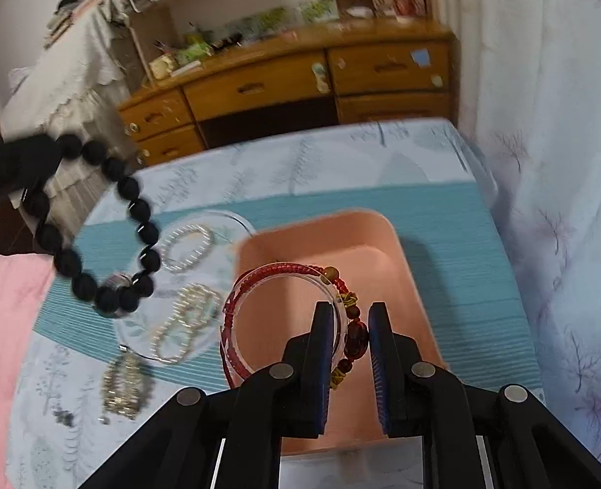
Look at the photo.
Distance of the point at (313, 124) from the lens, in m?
0.896m
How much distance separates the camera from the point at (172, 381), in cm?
23.8cm
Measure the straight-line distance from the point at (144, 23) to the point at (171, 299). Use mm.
1349mm
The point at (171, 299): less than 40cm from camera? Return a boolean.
true
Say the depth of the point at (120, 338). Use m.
0.286m
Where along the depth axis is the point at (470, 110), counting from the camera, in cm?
60.0cm
